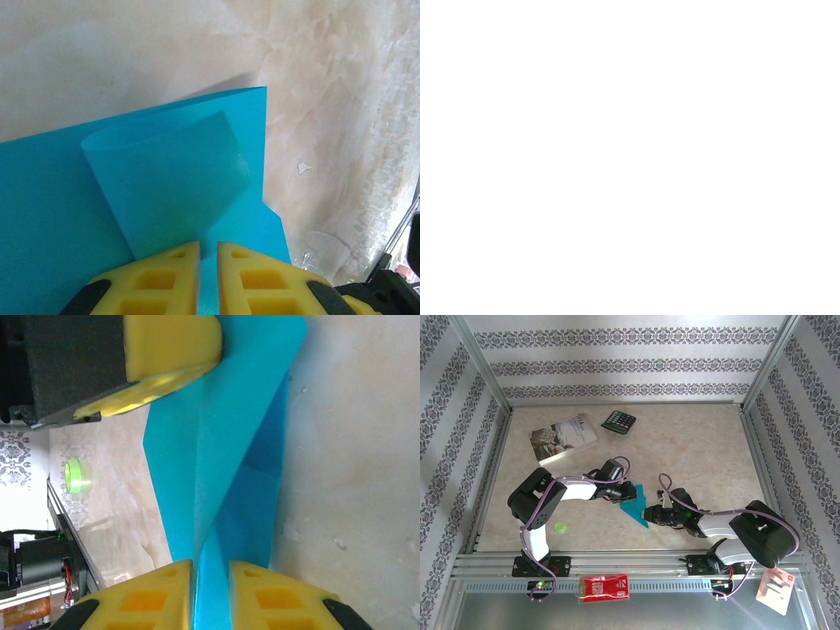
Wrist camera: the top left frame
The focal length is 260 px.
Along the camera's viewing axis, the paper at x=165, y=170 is 2.9 inches out.
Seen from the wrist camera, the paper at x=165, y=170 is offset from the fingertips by 0.5 inches left.
